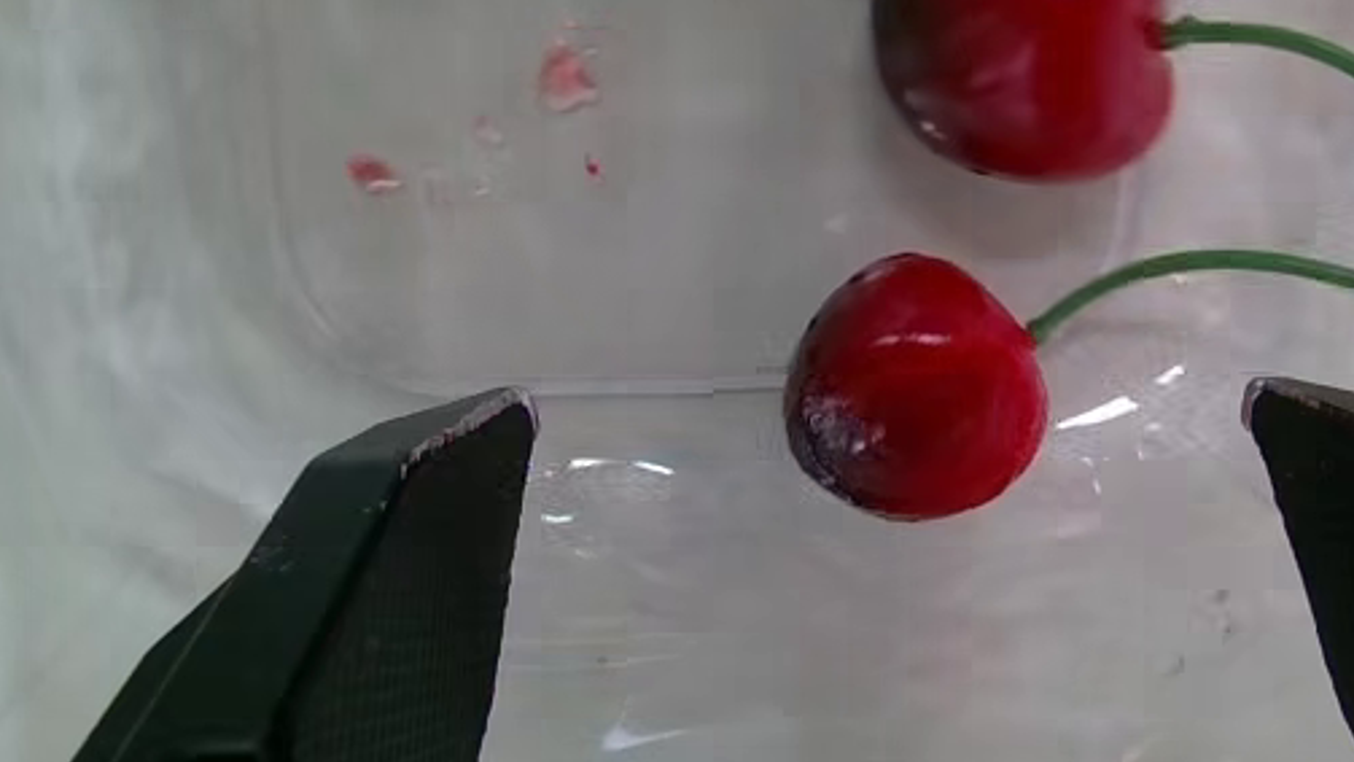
The width of the pinched cherry at column 916, row 386 is 26 mm.
